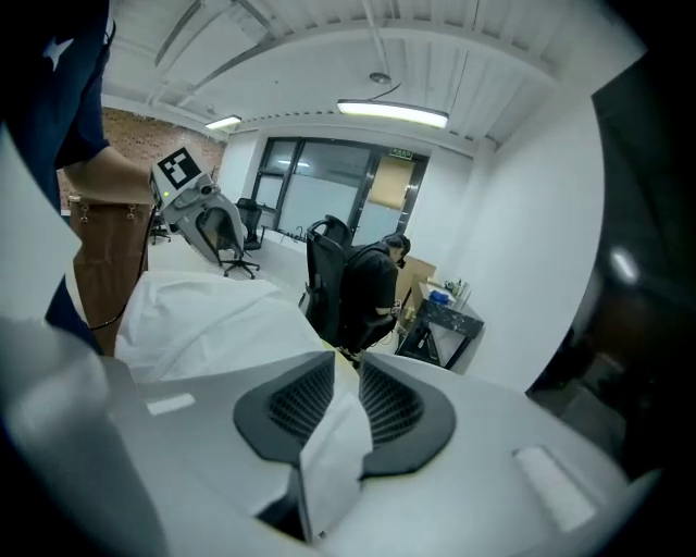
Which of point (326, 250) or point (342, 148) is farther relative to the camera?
point (342, 148)

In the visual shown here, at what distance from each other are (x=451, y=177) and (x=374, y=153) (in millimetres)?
1366

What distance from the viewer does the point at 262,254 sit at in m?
2.546

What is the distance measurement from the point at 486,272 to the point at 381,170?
230.6 cm

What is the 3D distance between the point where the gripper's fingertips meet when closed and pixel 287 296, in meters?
2.235

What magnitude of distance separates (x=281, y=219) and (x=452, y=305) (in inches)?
135.73

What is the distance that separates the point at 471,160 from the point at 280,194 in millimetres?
3543

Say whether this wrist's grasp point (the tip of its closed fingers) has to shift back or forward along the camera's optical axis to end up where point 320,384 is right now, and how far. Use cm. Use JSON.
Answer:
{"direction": "back", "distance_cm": 2.3}

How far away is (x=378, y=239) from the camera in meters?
2.749

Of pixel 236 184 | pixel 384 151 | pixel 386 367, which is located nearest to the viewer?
pixel 386 367

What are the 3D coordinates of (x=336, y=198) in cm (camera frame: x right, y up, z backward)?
(-23.3, 136.2, -285.1)

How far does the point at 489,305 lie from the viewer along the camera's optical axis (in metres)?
0.979

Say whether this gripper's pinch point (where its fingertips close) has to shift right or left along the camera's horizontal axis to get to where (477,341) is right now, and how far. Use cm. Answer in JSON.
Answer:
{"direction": "right", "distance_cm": 93.1}

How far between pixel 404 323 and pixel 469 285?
84.4 cm

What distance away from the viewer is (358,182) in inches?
105.46

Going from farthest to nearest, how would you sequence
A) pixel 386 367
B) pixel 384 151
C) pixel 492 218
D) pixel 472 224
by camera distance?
pixel 384 151 > pixel 472 224 > pixel 492 218 > pixel 386 367

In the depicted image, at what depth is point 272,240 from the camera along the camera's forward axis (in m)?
2.452

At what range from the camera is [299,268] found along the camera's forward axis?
2.396 meters

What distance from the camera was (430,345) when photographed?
137.5cm

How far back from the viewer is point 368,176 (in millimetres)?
2594

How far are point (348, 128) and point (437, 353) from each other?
3.371 meters

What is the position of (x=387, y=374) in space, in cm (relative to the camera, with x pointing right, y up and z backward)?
(2.0, -5.3, -7.7)

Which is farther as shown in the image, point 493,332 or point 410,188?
point 410,188

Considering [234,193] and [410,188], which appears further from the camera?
[234,193]

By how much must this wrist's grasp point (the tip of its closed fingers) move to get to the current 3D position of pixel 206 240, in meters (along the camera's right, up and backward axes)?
(-0.216, 0.103, -0.099)

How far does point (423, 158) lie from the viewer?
2.223 m

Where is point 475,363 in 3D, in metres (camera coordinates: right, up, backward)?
(0.849, -0.613, -0.856)
